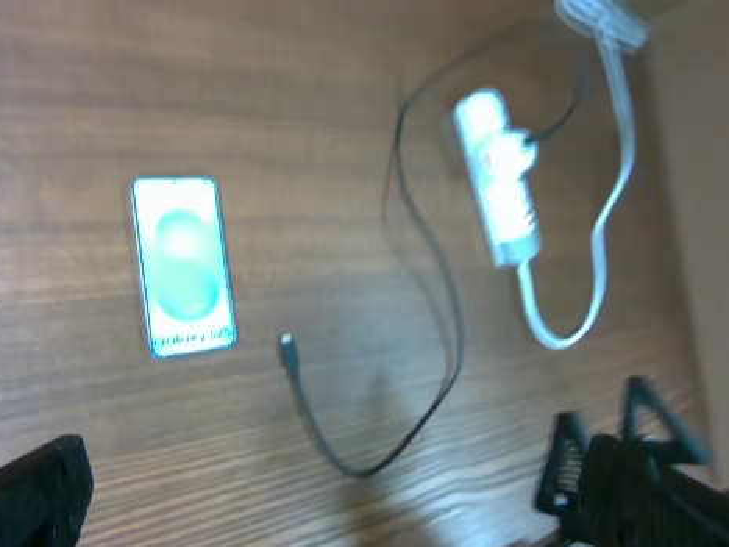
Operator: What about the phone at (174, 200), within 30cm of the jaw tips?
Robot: No
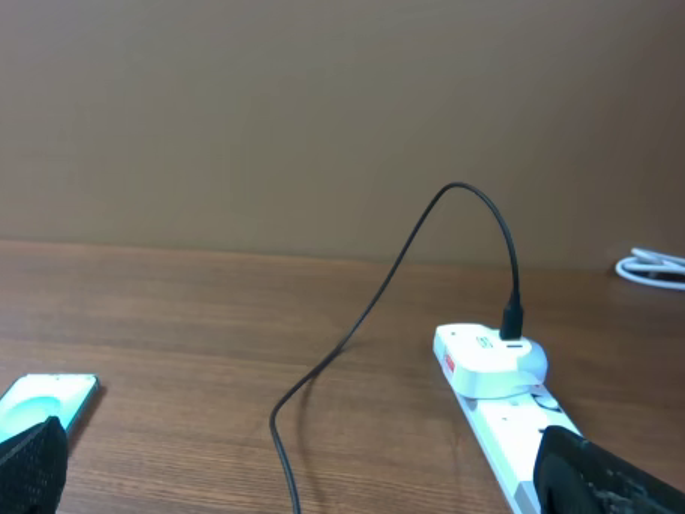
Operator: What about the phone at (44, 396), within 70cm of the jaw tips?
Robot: Yes
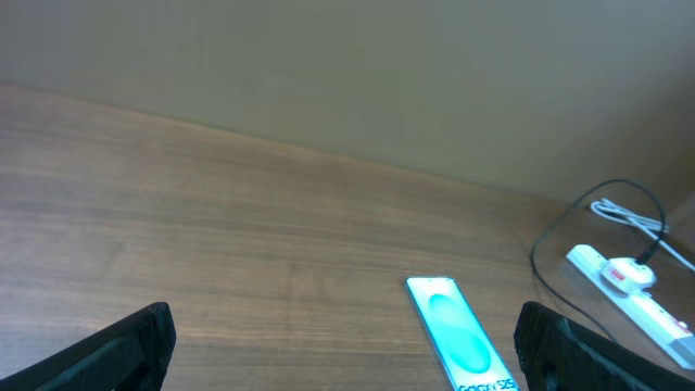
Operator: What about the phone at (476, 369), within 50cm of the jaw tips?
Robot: Yes
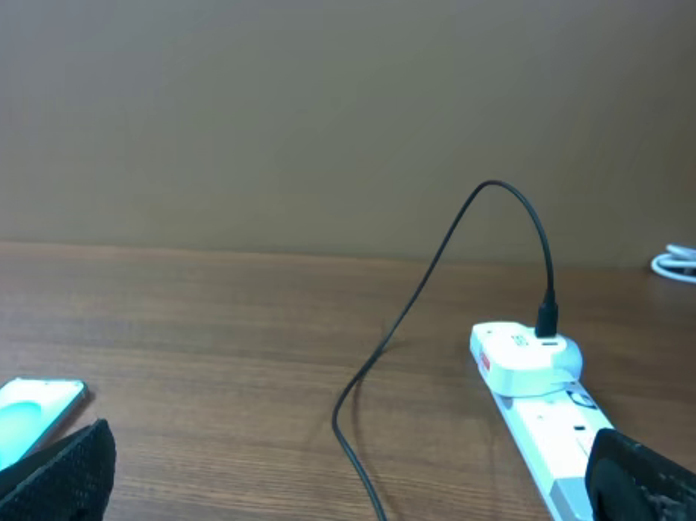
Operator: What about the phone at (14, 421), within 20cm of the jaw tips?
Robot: No
